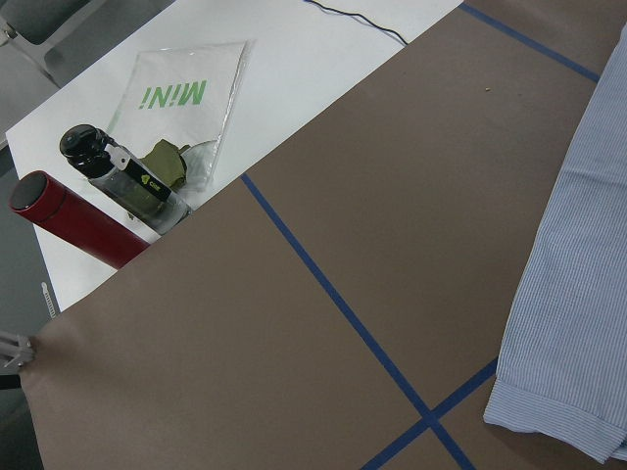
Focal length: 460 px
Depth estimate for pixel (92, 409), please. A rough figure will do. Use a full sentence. The camera sees pixel (92, 409) at a depth of 56 cm.
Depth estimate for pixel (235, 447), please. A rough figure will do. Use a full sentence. The camera sees pixel (235, 447) at a depth of 48 cm.
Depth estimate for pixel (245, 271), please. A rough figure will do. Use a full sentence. The camera sees pixel (245, 271) at a depth of 57 cm.
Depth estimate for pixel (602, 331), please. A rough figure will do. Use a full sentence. The camera sees pixel (602, 331) at a depth of 42 cm.
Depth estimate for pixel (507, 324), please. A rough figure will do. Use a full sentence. The camera sees pixel (507, 324) at a depth of 44 cm.
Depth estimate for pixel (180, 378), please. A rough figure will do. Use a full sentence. The camera sees pixel (180, 378) at a depth of 54 cm.
